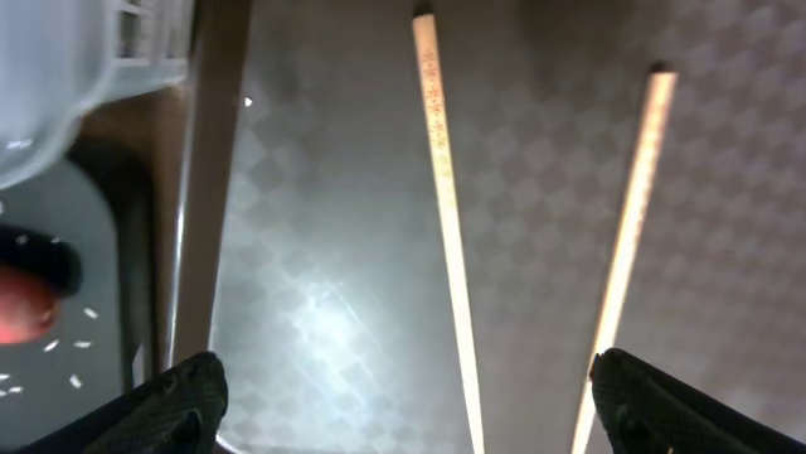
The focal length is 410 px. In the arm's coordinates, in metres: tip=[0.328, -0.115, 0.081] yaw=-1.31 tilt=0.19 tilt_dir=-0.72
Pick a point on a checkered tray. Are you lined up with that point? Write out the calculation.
Checkered tray: pixel (315, 227)
Where the gripper would land: (373, 236)
Error right in the picture ≈ -0.023 m
Error up in the picture ≈ 0.005 m
Picture right, in the arm's axes = (cos(yaw), sin(yaw)) = (cos(-1.31), sin(-1.31)) = (0.258, -0.966)
Picture up, in the arm's axes = (-sin(yaw), cos(yaw)) = (0.966, 0.258)
Move = error right × picture right + error up × picture up = -0.023 × (0.258, -0.966) + 0.005 × (0.966, 0.258) = (-0.001, 0.024) m
Goal = tip + move = (0.328, -0.115) + (-0.001, 0.024) = (0.327, -0.091) m
Length of the move = √((-0.001)² + 0.024²) = 0.024 m
Lined up (within 0.02 m)? 0.024 ≥ 0.02, so no
